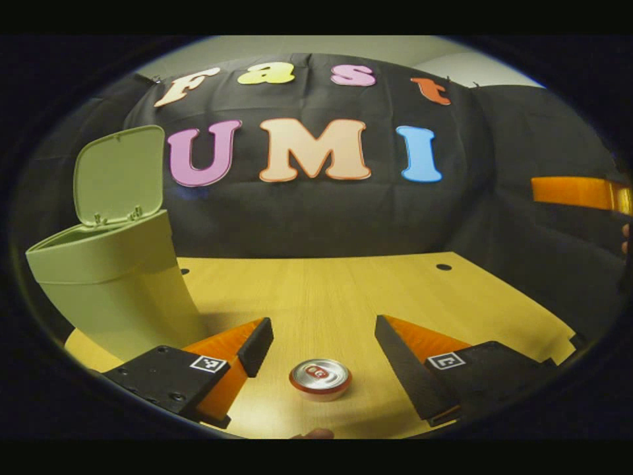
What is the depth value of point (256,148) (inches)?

The camera is 23.7 in from point (256,148).

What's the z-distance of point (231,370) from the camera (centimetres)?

7.4 cm or so.

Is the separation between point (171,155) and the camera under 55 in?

Yep

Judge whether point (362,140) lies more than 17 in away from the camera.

Yep

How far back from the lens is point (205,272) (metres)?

Around 0.654 m.

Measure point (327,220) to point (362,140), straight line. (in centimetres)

roughly 33.0 cm

